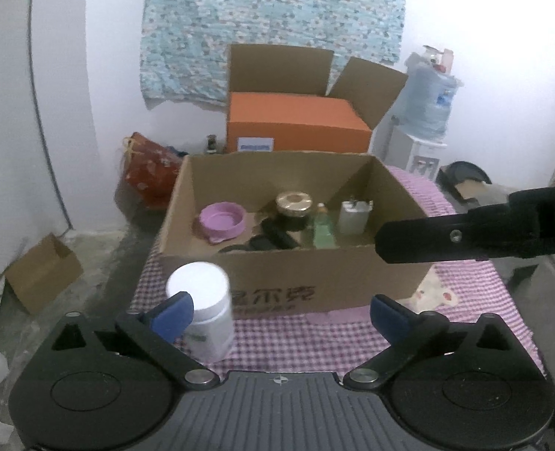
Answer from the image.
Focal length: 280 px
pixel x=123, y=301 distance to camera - 0.817 metres.
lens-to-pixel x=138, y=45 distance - 1.005 metres.
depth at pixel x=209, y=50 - 1.136 metres.
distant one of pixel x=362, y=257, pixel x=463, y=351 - Pixel x=362, y=257.
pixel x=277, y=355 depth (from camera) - 0.280 metres.
